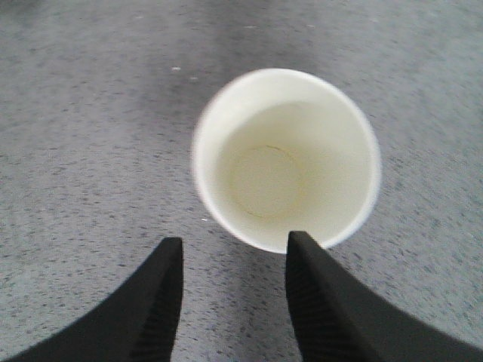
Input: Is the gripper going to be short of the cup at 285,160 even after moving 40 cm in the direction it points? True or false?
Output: False
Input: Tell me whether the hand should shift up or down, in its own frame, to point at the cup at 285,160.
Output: Down
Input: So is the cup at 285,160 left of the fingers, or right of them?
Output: Right
